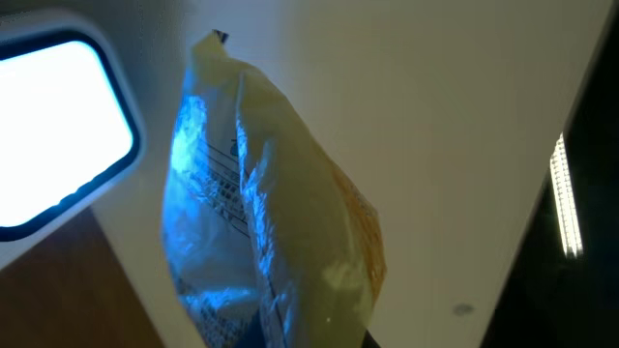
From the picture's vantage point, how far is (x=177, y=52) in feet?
0.692

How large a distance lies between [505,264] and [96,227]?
1.214 ft

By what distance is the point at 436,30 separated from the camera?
18.9cm

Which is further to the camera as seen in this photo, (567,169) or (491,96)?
(567,169)

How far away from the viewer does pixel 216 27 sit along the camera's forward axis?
0.664 feet

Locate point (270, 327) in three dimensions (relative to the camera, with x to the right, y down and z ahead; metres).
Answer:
(-0.007, 0.031, 0.062)

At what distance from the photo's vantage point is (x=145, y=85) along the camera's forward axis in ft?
0.729

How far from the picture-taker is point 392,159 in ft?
0.767

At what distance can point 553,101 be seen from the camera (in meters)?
0.204

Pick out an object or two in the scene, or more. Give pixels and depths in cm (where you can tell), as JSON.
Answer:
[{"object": "bright scanner window", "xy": [53, 127]}, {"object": "bag", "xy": [281, 213], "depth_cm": 7.4}]

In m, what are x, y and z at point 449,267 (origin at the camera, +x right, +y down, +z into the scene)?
(0.131, 0.087, 0.286)

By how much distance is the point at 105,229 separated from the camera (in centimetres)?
29.1

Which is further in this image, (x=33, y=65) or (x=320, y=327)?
(x=33, y=65)

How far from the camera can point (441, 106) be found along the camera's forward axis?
0.210 m

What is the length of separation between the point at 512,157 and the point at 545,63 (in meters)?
0.065

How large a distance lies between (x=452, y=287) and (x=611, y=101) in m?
0.193

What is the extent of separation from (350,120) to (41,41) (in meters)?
0.174

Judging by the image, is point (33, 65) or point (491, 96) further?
point (491, 96)
